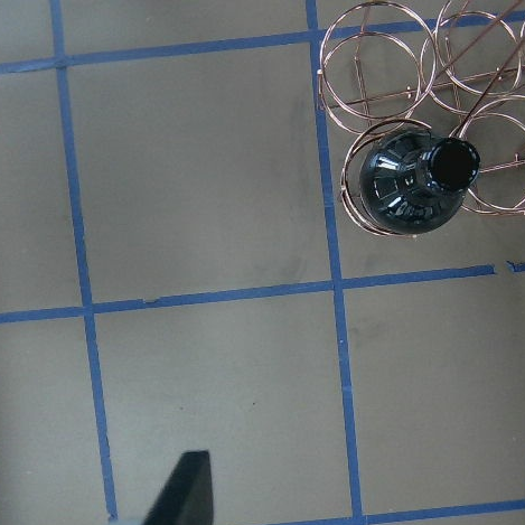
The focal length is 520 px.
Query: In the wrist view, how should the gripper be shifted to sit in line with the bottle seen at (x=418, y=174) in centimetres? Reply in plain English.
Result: Move 3.5cm to the right and 9.8cm up to align with the bottle seen at (x=418, y=174).
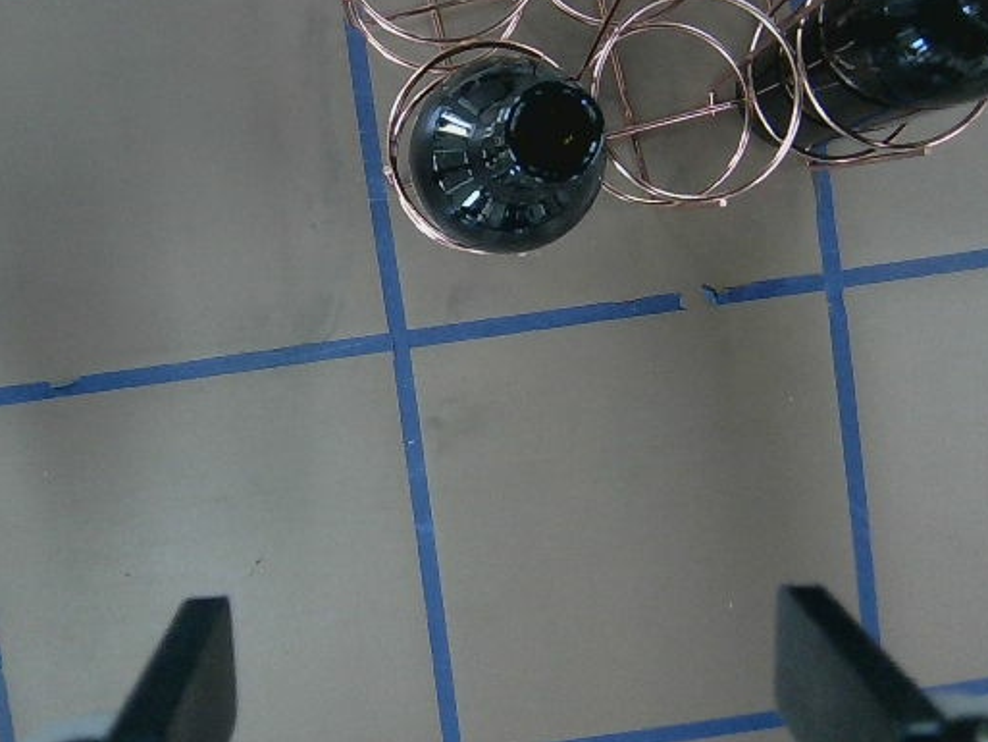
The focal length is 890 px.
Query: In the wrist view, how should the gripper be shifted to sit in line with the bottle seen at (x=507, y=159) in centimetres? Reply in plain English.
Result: Move 0.7cm to the right and 8.4cm up to align with the bottle seen at (x=507, y=159).
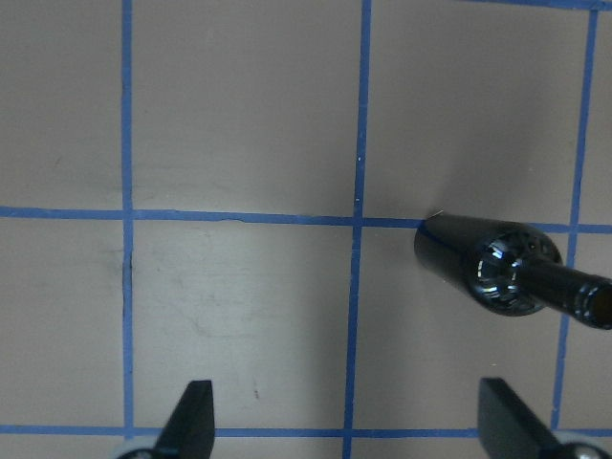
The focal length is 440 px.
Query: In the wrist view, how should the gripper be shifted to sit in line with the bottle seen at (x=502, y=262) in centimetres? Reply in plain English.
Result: Move 12.7cm to the right and 1.8cm up to align with the bottle seen at (x=502, y=262).
